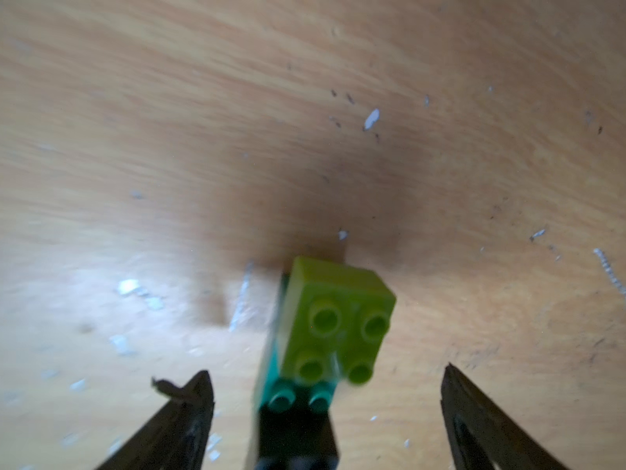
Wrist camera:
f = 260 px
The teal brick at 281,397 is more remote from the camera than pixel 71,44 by 2.7 centimetres.
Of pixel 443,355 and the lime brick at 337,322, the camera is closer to the lime brick at 337,322.
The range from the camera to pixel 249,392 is 12.6 centimetres.
